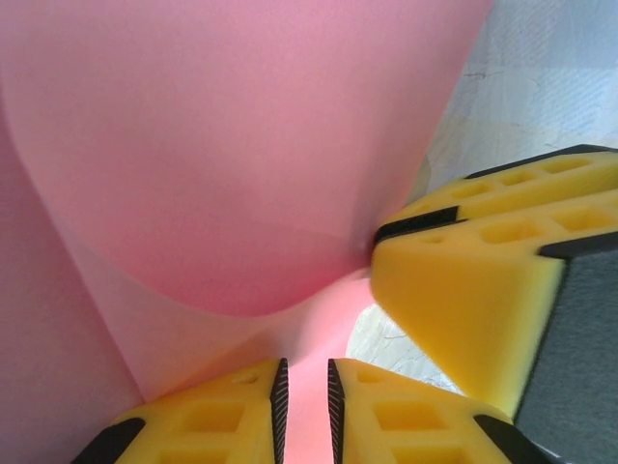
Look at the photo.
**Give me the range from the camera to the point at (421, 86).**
9.4 cm

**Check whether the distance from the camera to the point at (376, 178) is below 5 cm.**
no

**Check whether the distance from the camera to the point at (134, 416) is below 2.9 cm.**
no

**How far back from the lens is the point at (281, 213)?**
7.6 cm

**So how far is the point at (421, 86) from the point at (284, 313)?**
6.5 cm

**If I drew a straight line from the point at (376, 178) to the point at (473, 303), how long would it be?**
3.9 cm

